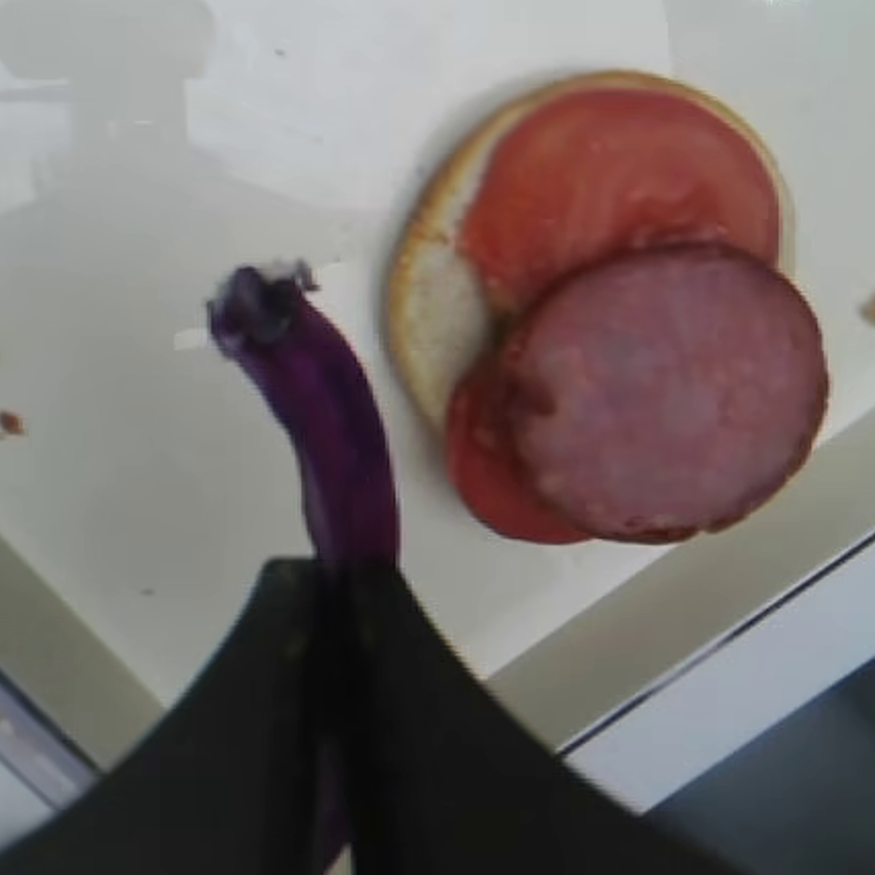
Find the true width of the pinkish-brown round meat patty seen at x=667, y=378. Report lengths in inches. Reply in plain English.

A grasp on the pinkish-brown round meat patty seen at x=667, y=378 requires a jaw opening of about 2.4 in.

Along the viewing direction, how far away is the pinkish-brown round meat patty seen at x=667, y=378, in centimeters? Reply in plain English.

The depth of the pinkish-brown round meat patty seen at x=667, y=378 is 19.0 cm.

